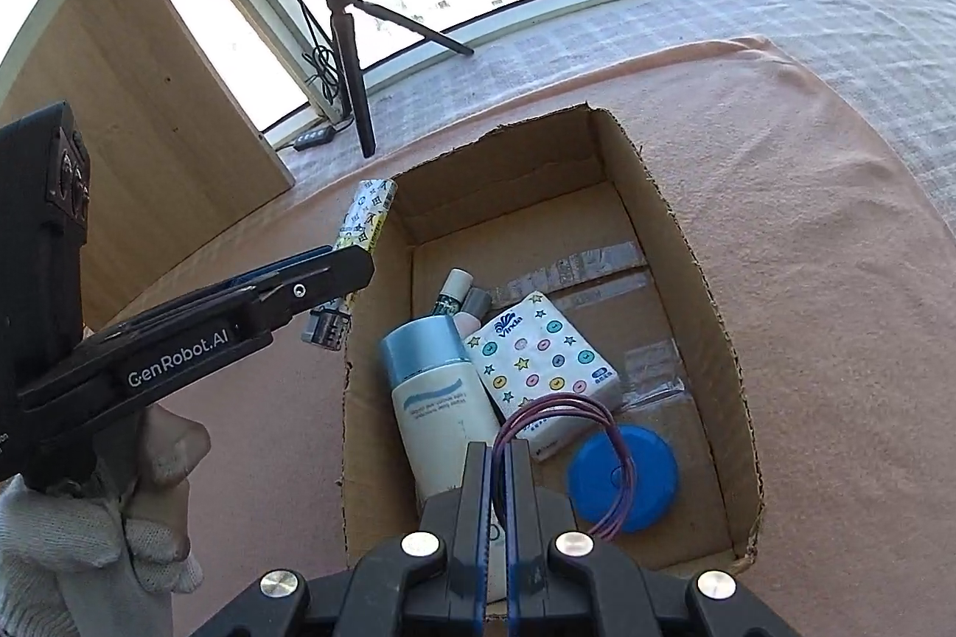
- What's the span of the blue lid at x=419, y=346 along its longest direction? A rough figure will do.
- around 4 centimetres
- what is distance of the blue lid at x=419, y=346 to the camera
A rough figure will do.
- around 23 centimetres
